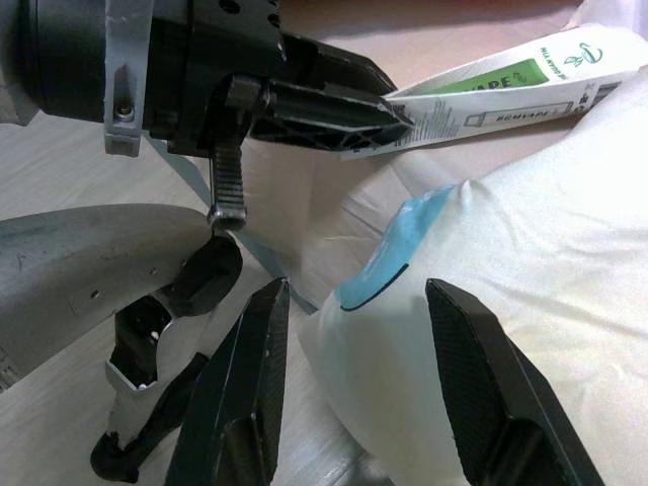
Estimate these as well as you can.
depth reading for the point at column 347, row 299 = 0.162m
depth reading for the point at column 422, row 101 = 0.171m
depth reading for the point at column 361, row 81 = 0.177m
depth reading for the point at column 297, row 443 = 0.559m
depth reading for the point at column 17, row 93 = 0.115m
depth reading for the point at column 505, row 184 = 0.142m
Euclidean the point at column 361, row 81–the point at column 17, row 93 = 0.123m
